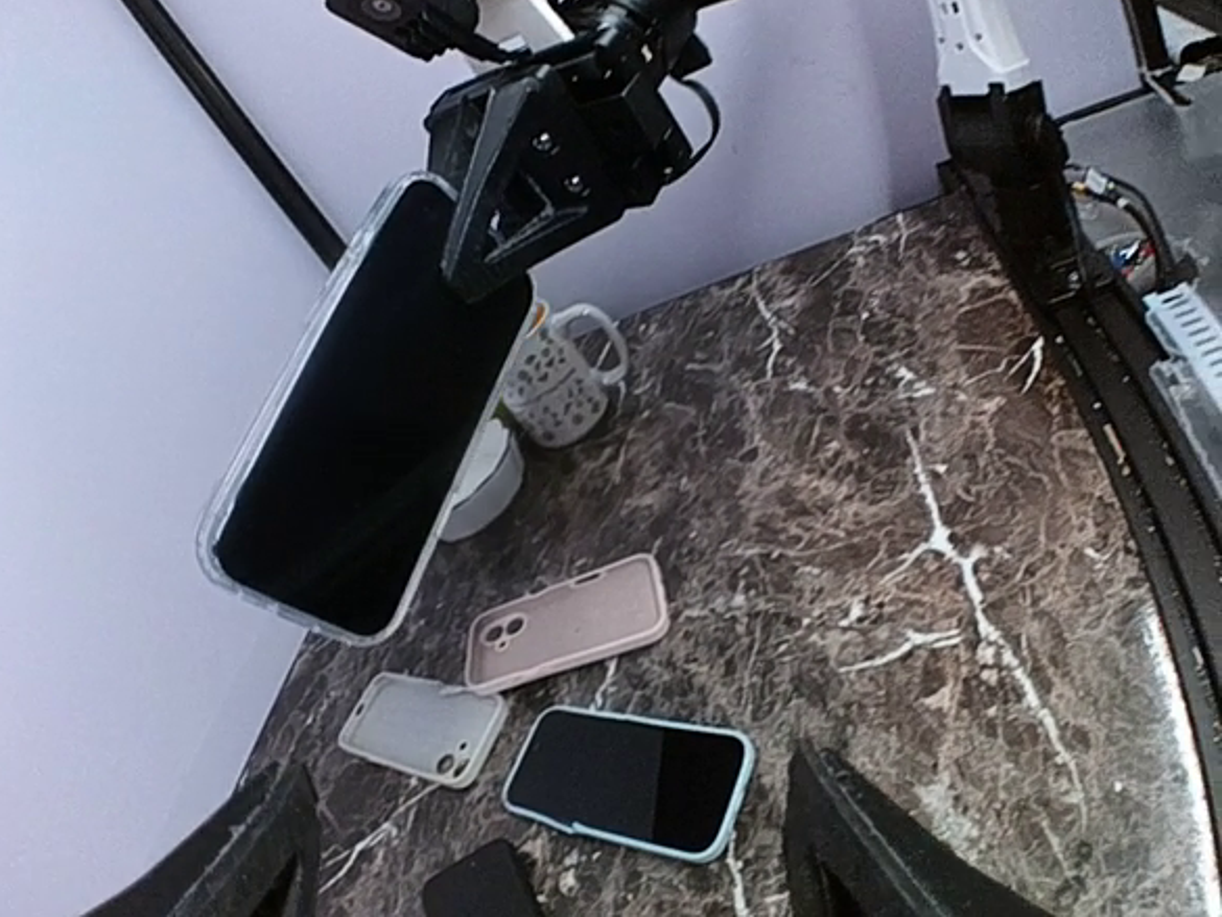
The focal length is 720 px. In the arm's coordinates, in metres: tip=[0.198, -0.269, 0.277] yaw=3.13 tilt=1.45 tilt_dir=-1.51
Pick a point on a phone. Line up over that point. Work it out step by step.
Phone: pixel (652, 786)
Where the gripper would land: below the image
Error right in the image ≈ -0.090 m
Error up in the image ≈ 0.143 m
Image right, in the arm's axes = (cos(yaw), sin(yaw)) = (cos(3.13), sin(3.13)) = (-1.000, 0.012)
Image up, in the arm's axes = (-sin(yaw), cos(yaw)) = (-0.012, -1.000)
Move = error right × image right + error up × image up = -0.090 × (-1.000, 0.012) + 0.143 × (-0.012, -1.000) = (0.088, -0.144) m
New position = tip + move = (0.198, -0.269) + (0.088, -0.144) = (0.286, -0.413) m
Distance to move = √(0.088² + (-0.144)²) = 0.169 m
Lined up before moving (within 0.02 m)? 0.169 ≥ 0.02, so no
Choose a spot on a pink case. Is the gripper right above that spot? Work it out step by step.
Pink case: pixel (598, 615)
Where the gripper would land: below the image
Error right in the image ≈ -0.115 m
Error up in the image ≈ 0.289 m
Image right, in the arm's axes = (cos(yaw), sin(yaw)) = (cos(3.13), sin(3.13)) = (-1.000, 0.012)
Image up, in the arm's axes = (-sin(yaw), cos(yaw)) = (-0.012, -1.000)
Move = error right × image right + error up × image up = -0.115 × (-1.000, 0.012) + 0.289 × (-0.012, -1.000) = (0.112, -0.290) m
New position = tip + move = (0.198, -0.269) + (0.112, -0.290) = (0.310, -0.559) m
Distance to move = √(0.112² + (-0.290)²) = 0.311 m
Lined up (within 0.02 m)? 0.311 ≥ 0.02, so no
